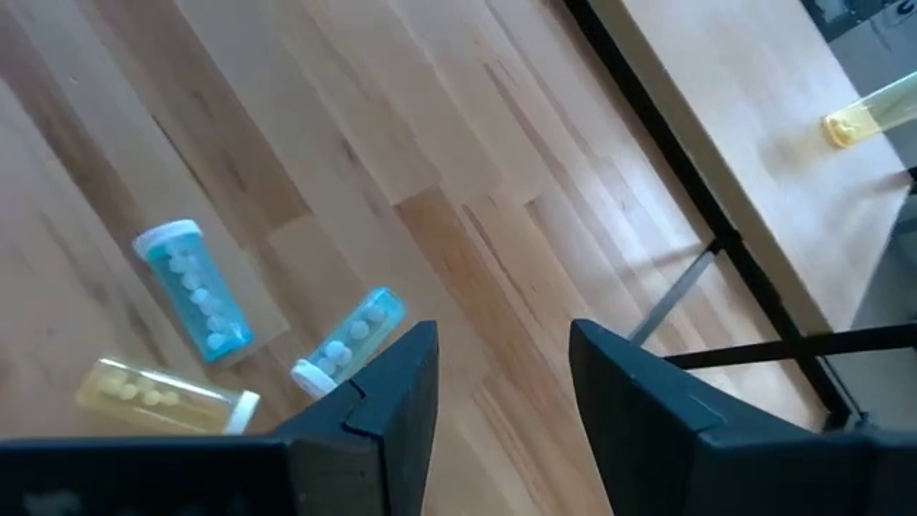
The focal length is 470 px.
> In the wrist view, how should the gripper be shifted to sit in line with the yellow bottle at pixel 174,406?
Move 14.1 centimetres left and 7.7 centimetres down to align with the yellow bottle at pixel 174,406.
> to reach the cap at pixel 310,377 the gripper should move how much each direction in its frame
8.5 centimetres left, 7.3 centimetres down and 8.9 centimetres forward, gripper frame.
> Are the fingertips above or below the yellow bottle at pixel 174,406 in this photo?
The fingertips appear above the yellow bottle at pixel 174,406 in the photo.
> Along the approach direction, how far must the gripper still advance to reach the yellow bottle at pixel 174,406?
Still 7.2 centimetres.
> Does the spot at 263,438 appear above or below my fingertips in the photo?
In the photo, the spot at 263,438 is below the fingertips.
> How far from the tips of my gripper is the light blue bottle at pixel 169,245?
roughly 18.1 centimetres
